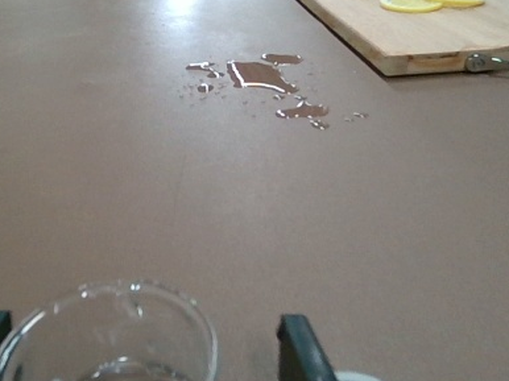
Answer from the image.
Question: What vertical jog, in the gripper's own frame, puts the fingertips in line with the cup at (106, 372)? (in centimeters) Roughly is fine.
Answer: down 1 cm

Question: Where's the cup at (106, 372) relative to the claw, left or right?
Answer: left

